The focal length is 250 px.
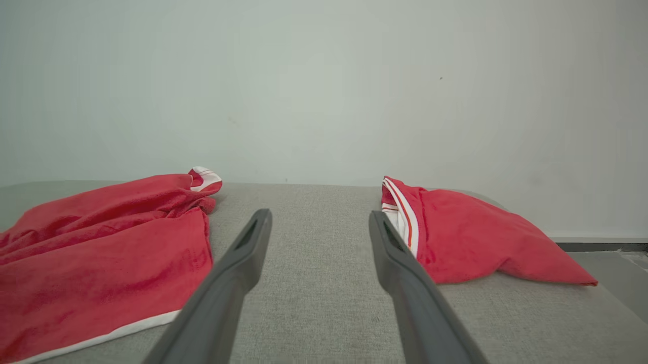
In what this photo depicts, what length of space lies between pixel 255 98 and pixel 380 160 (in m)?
0.374

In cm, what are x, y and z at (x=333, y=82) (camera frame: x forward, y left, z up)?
(61.8, -2.9, 24.5)

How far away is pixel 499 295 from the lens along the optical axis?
0.240 m

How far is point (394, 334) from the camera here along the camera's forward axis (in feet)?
0.657

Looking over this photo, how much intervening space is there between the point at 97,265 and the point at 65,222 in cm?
7.7

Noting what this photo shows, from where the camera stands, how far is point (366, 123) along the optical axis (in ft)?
2.153

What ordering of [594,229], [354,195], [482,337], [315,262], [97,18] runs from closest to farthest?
[482,337] → [315,262] → [354,195] → [97,18] → [594,229]

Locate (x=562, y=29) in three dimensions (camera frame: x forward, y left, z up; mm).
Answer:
(546, -560, 355)

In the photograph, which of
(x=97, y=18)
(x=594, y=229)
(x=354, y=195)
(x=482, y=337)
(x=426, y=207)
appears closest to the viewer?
(x=482, y=337)

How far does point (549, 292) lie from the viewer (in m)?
0.248

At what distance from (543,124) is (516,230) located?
0.540m

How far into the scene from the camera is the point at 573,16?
1.748ft

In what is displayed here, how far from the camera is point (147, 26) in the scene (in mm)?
580

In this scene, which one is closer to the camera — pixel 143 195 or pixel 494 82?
pixel 143 195

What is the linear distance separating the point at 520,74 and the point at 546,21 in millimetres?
121

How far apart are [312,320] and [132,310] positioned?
149 mm

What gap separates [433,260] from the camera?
0.827ft

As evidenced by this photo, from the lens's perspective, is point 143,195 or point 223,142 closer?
point 143,195

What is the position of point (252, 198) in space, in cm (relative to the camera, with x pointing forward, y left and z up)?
(39.6, 11.0, -2.8)

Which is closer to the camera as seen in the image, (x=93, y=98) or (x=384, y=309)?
(x=384, y=309)

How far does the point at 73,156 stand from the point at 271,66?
0.680 meters

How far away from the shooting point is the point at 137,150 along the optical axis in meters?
0.714

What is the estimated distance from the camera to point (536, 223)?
780 mm
